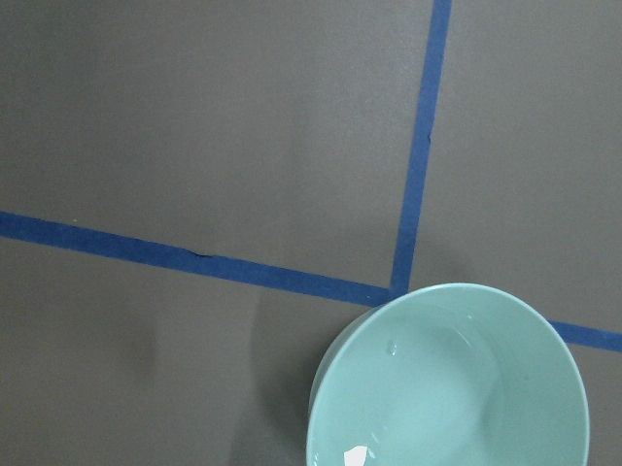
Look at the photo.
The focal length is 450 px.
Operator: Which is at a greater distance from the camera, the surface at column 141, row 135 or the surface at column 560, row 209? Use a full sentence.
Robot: Of the two, the surface at column 141, row 135 and the surface at column 560, row 209, the farther is the surface at column 560, row 209.
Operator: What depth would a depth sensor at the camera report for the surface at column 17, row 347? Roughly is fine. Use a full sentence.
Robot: From the viewpoint of this photo, the surface at column 17, row 347 is 18 cm away.
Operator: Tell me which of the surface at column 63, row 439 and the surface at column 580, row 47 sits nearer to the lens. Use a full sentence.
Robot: Depth-wise, of the surface at column 63, row 439 and the surface at column 580, row 47, the nearer is the surface at column 63, row 439.
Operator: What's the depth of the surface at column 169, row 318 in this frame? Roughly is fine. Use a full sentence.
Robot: The surface at column 169, row 318 lies at roughly 20 cm from the camera.
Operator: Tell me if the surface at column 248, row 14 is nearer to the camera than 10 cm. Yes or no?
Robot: no
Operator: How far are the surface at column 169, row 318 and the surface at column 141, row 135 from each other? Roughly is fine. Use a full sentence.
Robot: As the crow flies, the surface at column 169, row 318 to the surface at column 141, row 135 is 8 cm.
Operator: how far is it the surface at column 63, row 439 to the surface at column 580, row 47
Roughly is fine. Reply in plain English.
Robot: Straight-line distance, the surface at column 63, row 439 to the surface at column 580, row 47: 32 cm.
